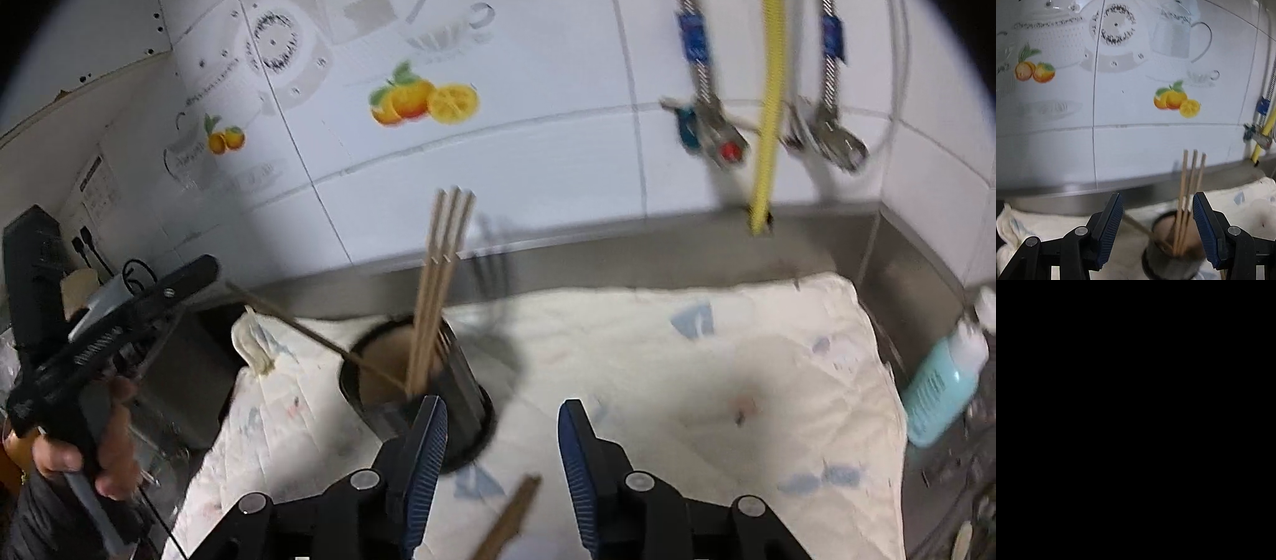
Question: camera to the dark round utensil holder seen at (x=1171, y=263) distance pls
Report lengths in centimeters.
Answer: 20.0

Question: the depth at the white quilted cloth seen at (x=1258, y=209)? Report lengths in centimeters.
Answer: 39.4

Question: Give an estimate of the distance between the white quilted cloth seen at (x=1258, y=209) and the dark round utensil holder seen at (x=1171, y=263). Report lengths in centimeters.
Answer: 36.0

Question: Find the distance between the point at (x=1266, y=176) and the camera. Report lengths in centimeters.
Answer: 51.3

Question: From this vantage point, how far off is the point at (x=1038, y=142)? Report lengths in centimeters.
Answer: 26.2

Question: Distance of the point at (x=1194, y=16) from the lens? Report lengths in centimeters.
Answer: 24.0

